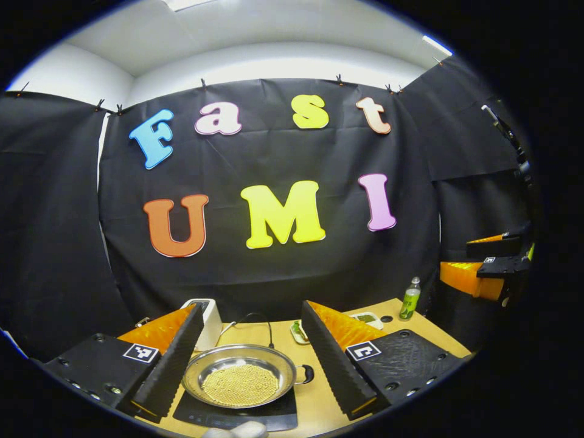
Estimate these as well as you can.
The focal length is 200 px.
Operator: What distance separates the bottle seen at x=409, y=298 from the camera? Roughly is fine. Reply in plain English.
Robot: From where the picture was taken, the bottle seen at x=409, y=298 is about 0.55 m away.
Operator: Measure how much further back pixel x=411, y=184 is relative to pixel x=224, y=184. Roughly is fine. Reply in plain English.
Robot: The difference in camera distance, pixel x=411, y=184 minus pixel x=224, y=184, is 0.12 m.
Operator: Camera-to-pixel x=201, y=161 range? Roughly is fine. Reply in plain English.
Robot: Relative to the camera, pixel x=201, y=161 sits at a depth of 0.72 m.
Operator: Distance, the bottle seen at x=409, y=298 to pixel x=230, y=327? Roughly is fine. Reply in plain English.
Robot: The direct distance between the bottle seen at x=409, y=298 and pixel x=230, y=327 works out to 0.68 m.
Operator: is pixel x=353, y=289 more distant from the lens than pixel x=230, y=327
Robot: yes
